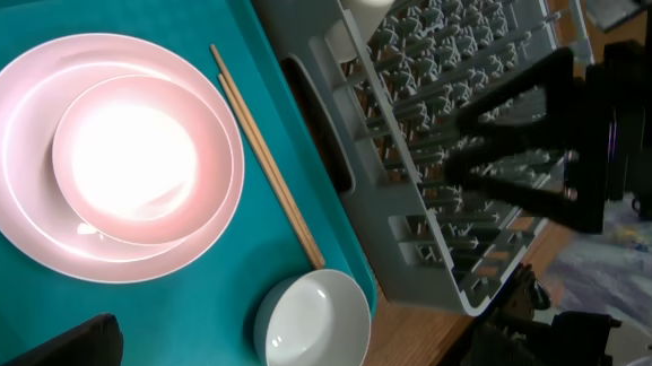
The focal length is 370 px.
I'd like to know the vertical offset, gripper frame, from my fingers' line to the pink plate at (29, 95).
Looks like 2.9 cm up.
How far the fingers are from the pink bowl at (142, 148)?
The gap is 24.5 cm.
Would a 10 cm advance of the TCP along its approach vector fall short of the white bowl at (313, 314)?
Yes.
how much to nudge the hand left or right for the pink plate at (29, 95)
Probably 18.4 cm left.
